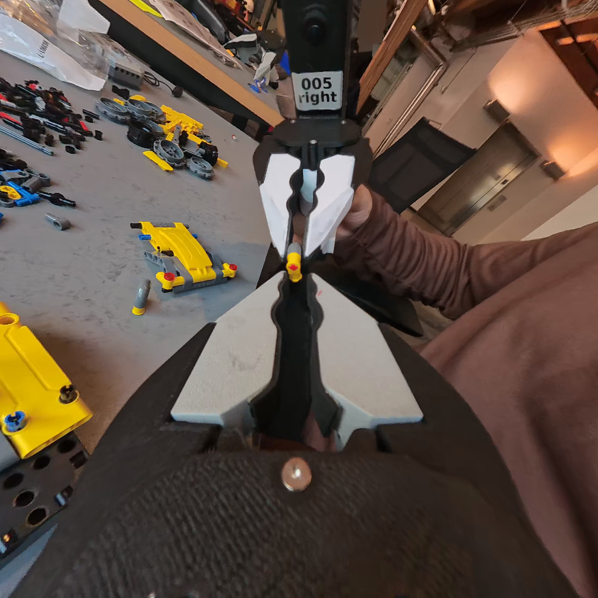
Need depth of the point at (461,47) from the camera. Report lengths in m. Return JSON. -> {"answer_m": 4.70}
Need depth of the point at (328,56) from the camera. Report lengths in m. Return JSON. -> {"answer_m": 0.18}
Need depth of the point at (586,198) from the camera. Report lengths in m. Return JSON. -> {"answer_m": 2.78}
